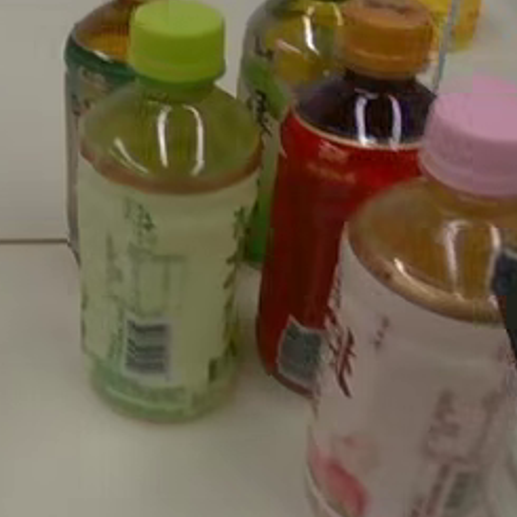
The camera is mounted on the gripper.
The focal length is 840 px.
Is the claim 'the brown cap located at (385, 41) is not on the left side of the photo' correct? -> yes
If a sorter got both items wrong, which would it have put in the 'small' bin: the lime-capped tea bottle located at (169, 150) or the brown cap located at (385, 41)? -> the lime-capped tea bottle
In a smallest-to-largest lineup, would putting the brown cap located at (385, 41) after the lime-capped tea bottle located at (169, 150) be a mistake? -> yes
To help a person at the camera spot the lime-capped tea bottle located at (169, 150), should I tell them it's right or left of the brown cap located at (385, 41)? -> left
